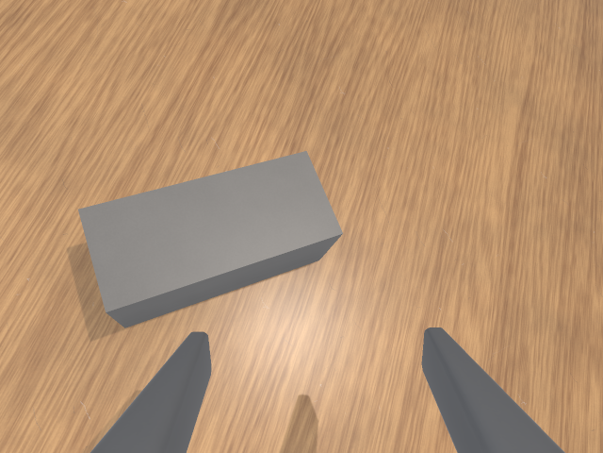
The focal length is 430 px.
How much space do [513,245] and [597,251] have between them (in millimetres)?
65

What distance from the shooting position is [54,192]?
0.743ft

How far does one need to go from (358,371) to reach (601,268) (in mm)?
184

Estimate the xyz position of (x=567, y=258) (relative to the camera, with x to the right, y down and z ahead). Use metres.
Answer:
(0.174, 0.021, 0.281)

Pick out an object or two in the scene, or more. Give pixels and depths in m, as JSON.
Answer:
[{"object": "block", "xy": [207, 236], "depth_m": 0.188}]

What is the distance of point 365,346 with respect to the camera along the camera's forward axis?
0.232 metres

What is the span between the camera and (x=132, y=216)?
0.605 feet

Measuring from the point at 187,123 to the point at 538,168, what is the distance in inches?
9.49

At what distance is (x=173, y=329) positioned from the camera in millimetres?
215

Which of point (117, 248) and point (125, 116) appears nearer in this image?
point (117, 248)

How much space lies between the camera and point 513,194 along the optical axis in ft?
0.951

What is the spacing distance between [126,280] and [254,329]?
0.075 m

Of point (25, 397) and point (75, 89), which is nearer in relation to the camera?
point (25, 397)

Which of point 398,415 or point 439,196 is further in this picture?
point 439,196

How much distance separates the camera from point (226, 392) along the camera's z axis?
210 millimetres

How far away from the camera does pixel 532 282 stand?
0.882 feet

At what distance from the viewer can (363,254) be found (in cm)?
25.1

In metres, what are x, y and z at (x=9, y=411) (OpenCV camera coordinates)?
(-0.128, 0.081, 0.189)
